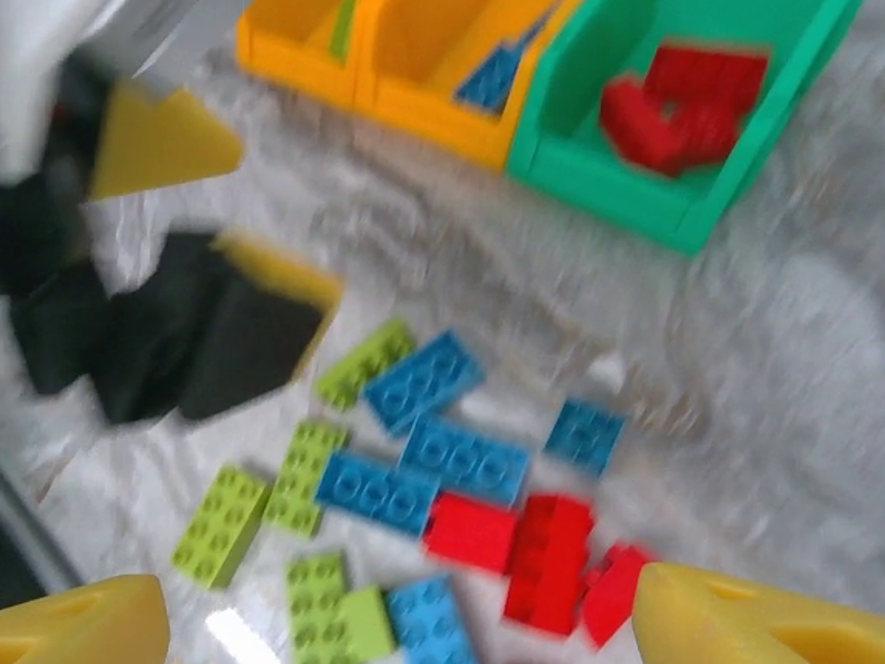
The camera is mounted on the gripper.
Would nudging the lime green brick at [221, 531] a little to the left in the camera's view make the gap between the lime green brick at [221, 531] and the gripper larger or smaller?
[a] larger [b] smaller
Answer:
[a] larger
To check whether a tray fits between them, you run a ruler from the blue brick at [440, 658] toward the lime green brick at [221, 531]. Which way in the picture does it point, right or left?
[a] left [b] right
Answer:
[a] left
